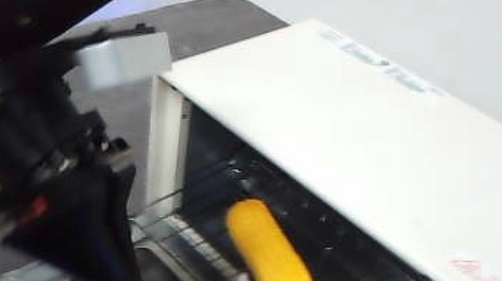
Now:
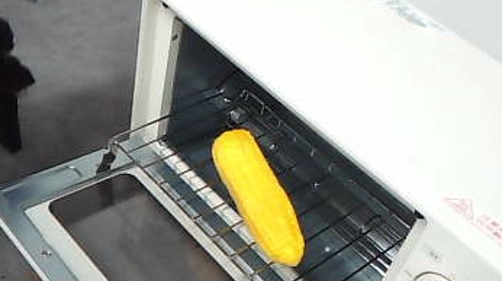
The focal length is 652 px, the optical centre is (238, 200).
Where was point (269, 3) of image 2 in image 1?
[270, 80]
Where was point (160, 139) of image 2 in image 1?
[174, 213]
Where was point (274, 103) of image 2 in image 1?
[282, 173]
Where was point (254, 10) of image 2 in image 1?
[256, 88]
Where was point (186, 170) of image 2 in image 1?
[201, 241]
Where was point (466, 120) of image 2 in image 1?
[468, 182]
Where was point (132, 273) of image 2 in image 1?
out of view
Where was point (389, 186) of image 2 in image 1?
[396, 250]
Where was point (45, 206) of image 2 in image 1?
out of view
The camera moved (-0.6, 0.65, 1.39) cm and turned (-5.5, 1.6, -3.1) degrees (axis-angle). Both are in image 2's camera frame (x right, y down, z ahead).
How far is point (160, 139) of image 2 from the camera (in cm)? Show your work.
Match in image 1: (174, 213)
Lens distortion: small
Without the rotation = (174, 213) rotated by (5.5, -1.6, 3.1) degrees = (156, 146)
Disparity in y = 146 − 139 = 7 px, too small to triangulate
Depth ≈ 62.9 cm
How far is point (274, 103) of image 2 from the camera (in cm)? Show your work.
Match in image 1: (282, 173)
Lens distortion: small
Without the rotation = (282, 173) rotated by (5.5, -1.6, 3.1) degrees = (267, 112)
Disparity in y = 112 − 103 = 9 px, too small to triangulate
Depth ≈ 65.7 cm
